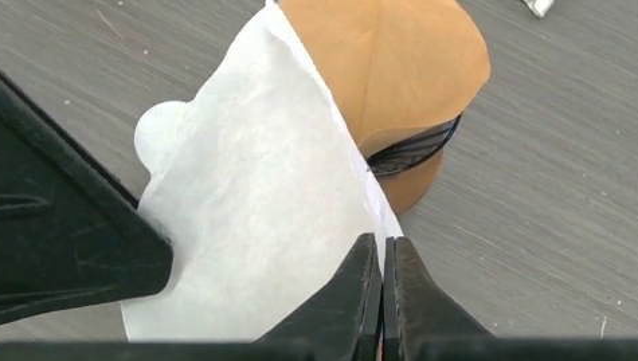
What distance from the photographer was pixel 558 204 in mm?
458

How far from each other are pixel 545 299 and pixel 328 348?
0.396 m

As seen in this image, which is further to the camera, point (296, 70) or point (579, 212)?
point (579, 212)

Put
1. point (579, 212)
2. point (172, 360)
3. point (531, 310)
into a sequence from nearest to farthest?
point (172, 360) < point (531, 310) < point (579, 212)

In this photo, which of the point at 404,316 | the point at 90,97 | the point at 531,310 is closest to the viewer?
the point at 404,316

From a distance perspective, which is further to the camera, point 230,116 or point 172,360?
point 230,116

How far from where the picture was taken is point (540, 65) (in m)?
0.509

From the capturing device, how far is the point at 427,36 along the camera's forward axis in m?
0.254

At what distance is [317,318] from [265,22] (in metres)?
0.079

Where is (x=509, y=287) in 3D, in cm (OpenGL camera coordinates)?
(14.7, -8.3, -43.2)

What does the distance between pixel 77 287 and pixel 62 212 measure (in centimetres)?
1.8

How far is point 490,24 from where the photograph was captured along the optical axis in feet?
1.721

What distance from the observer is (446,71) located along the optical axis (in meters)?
0.248

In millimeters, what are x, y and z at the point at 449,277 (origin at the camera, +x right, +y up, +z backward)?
(100, -74, -434)

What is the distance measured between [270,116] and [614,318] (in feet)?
1.268

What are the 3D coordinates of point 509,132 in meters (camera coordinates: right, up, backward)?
(0.164, 0.041, -0.482)

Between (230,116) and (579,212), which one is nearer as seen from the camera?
(230,116)

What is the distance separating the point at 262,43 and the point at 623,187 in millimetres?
424

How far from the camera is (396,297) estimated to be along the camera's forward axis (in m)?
0.099

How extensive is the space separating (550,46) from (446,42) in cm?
31.3

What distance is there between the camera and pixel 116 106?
484mm

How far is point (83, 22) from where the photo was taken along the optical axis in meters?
0.513

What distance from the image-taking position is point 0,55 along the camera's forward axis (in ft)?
1.636
